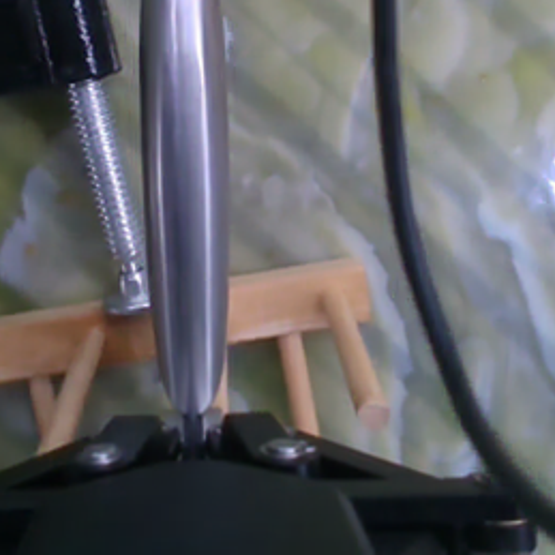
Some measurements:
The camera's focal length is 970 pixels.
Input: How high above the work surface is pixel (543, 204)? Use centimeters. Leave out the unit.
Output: 0.0
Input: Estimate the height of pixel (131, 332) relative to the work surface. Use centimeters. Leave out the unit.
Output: 1.7
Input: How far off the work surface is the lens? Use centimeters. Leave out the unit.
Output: 34.4
